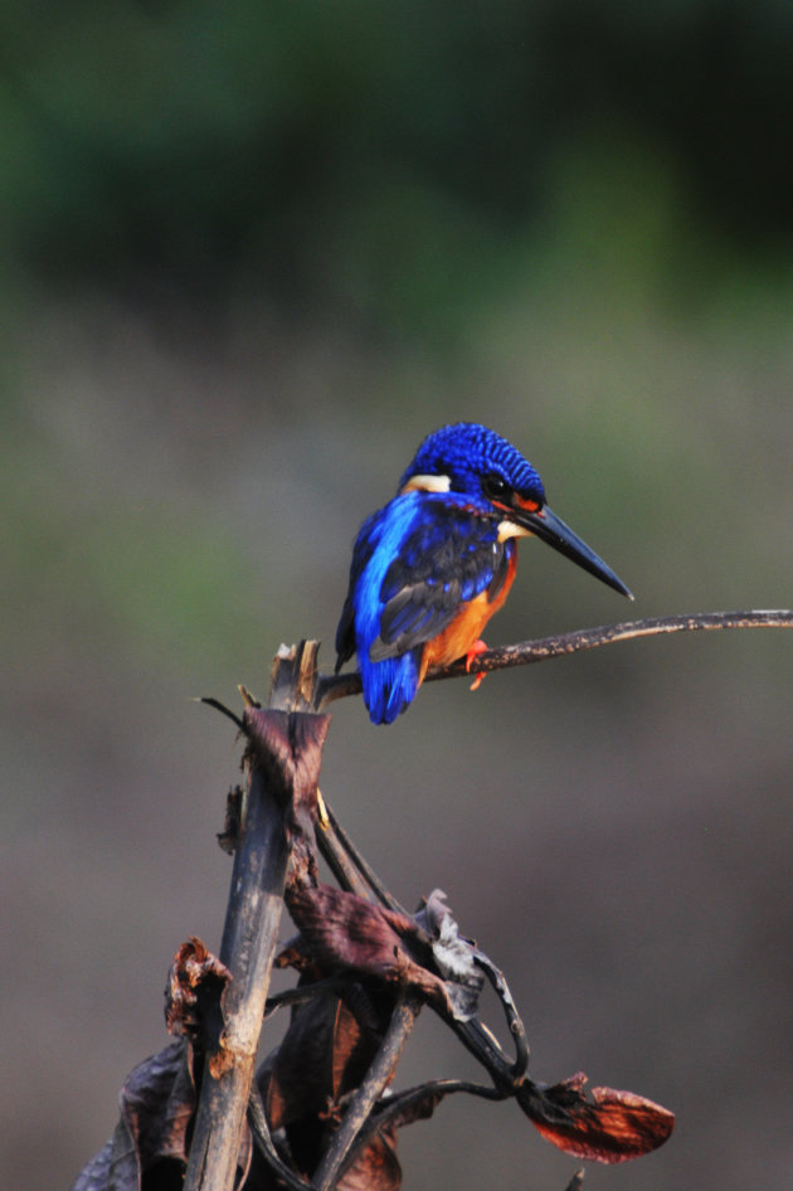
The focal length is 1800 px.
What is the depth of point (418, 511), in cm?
62.8
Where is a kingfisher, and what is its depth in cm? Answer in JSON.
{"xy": [444, 563], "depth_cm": 60.9}
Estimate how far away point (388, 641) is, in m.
0.578
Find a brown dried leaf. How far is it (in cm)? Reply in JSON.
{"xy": [364, 941], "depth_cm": 48.8}
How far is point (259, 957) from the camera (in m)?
0.475
